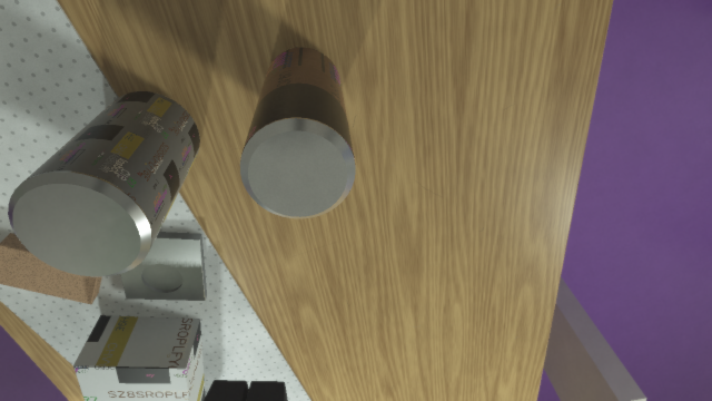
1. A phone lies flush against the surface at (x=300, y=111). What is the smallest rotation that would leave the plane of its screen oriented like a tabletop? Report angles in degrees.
90
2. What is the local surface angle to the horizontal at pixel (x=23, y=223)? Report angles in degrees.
0
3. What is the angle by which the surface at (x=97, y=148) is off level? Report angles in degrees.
90
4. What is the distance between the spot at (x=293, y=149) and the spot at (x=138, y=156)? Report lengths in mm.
101
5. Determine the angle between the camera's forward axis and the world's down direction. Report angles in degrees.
34
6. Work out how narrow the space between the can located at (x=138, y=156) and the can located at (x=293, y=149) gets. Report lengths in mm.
57
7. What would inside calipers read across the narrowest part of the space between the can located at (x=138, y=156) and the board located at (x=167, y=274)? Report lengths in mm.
59
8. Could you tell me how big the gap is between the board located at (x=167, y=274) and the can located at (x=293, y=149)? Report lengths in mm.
134
